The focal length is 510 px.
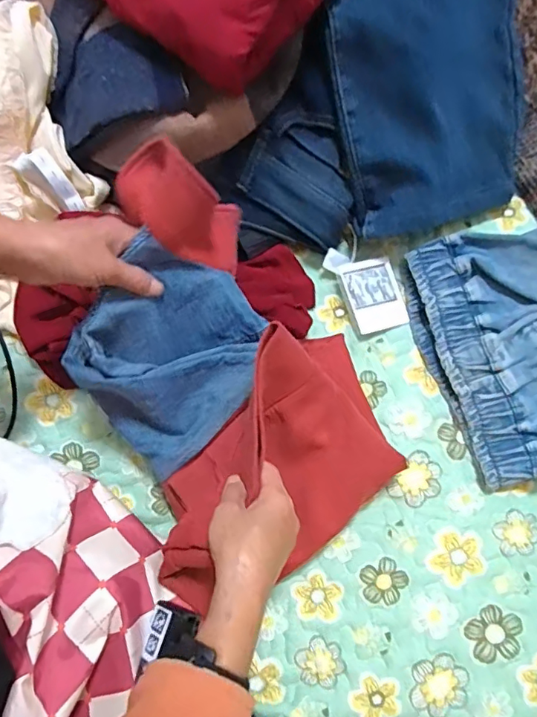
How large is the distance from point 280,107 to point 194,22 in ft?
0.378

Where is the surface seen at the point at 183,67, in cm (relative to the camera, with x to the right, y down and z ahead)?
(-7.6, -25.0, 46.3)

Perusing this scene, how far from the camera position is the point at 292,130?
21.04 inches

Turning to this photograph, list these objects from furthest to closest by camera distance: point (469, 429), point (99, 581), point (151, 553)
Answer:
point (469, 429)
point (151, 553)
point (99, 581)

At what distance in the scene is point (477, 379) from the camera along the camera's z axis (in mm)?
529

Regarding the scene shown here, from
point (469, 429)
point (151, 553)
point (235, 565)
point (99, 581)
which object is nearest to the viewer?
point (235, 565)

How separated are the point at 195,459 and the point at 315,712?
0.256m

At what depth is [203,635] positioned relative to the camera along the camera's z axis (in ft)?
1.013

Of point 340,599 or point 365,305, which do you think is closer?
point 340,599

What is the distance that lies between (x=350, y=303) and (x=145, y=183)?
24.2 cm

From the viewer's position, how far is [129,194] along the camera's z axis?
454 mm

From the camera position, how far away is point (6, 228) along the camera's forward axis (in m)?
0.357

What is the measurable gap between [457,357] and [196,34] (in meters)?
0.377

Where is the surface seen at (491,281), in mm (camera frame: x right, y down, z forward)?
(226, -76, 552)

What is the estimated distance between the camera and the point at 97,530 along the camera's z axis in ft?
1.354

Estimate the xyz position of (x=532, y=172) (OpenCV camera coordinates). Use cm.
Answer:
(29.7, -20.8, 62.8)

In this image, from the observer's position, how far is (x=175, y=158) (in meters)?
0.417

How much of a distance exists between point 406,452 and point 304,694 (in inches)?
9.92

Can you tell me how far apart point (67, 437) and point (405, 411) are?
0.357 m

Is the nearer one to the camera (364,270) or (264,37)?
(264,37)

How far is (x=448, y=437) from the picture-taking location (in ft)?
1.764

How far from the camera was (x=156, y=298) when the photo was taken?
443 millimetres

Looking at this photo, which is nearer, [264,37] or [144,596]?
[144,596]
